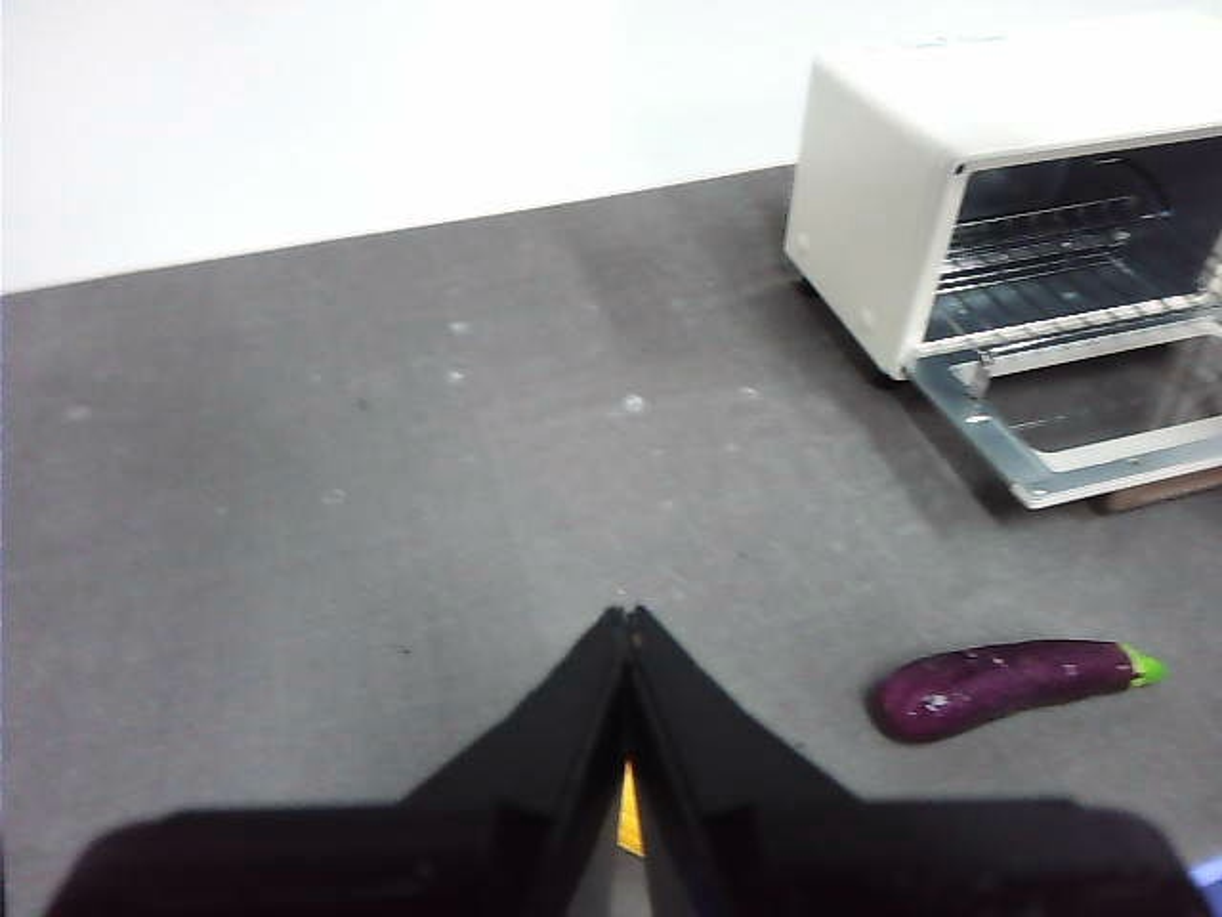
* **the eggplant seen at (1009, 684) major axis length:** 15.0 cm.
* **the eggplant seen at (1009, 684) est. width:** 3.5 cm.
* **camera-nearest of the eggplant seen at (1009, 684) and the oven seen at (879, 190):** The eggplant.
